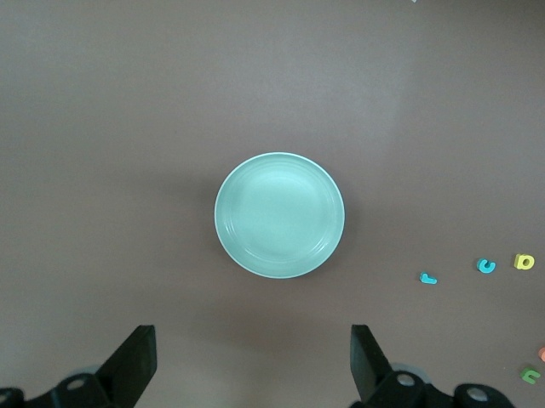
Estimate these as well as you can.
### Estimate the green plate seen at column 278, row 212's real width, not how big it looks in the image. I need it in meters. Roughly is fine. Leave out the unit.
0.20

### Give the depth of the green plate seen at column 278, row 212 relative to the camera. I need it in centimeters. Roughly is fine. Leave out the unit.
52

